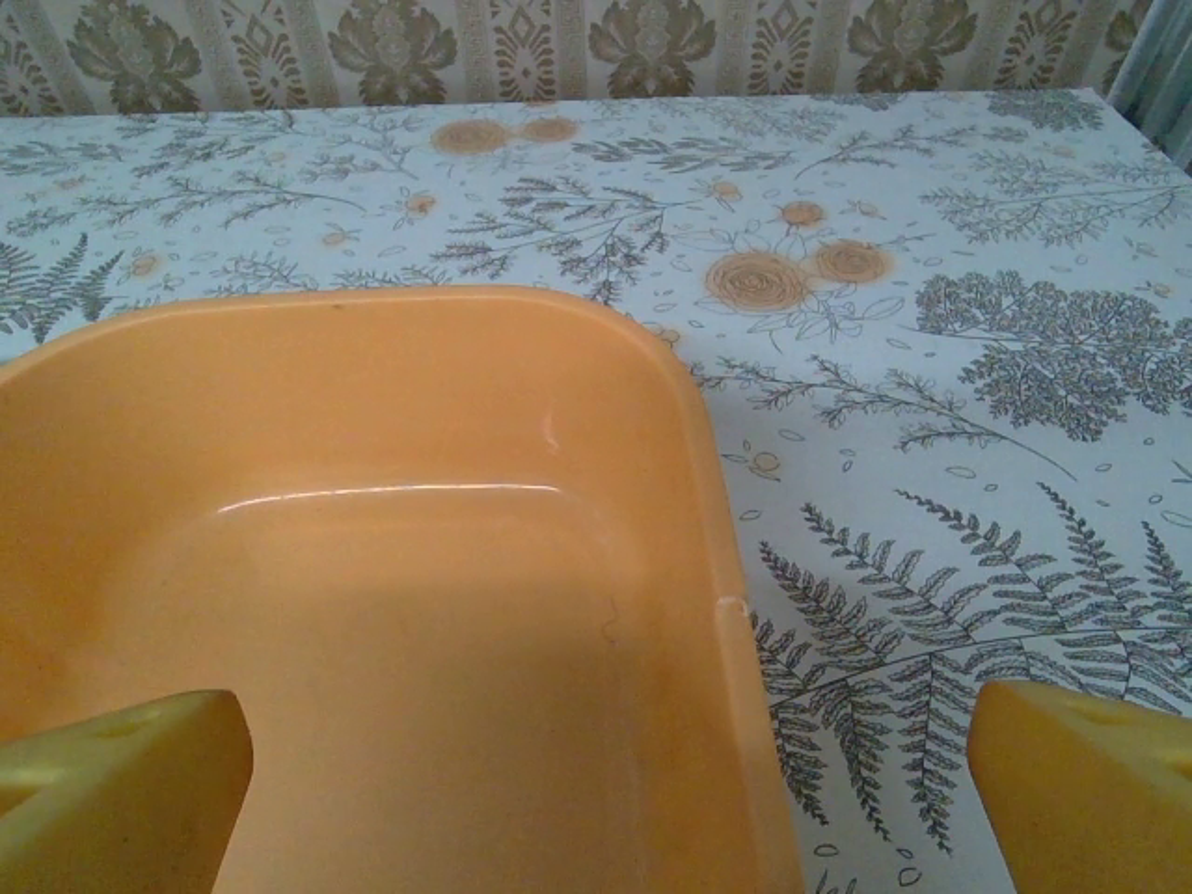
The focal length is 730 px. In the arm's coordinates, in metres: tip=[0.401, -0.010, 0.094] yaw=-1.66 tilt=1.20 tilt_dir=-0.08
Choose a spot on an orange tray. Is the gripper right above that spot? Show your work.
Orange tray: at (419, 520)
Spot straight below the gripper: (618, 874)
Gap right in the image ≈ -0.054 m
Gap up in the image ≈ 0.090 m
Image right, in the arm's axes = (cos(yaw), sin(yaw)) = (cos(-1.66), sin(-1.66)) = (-0.089, -0.996)
Image up, in the arm's axes = (-sin(yaw), cos(yaw)) = (0.996, -0.089)
Move = gap right × image right + gap up × image up = -0.054 × (-0.089, -0.996) + 0.090 × (0.996, -0.089) = (0.094, 0.046) m
Target = tip + move = (0.401, -0.010) + (0.094, 0.046) = (0.495, 0.036) m
Distance to move = √(0.094² + 0.046²) = 0.105 m
Lined up (within 0.02 m)? 0.105 ≥ 0.02, so no
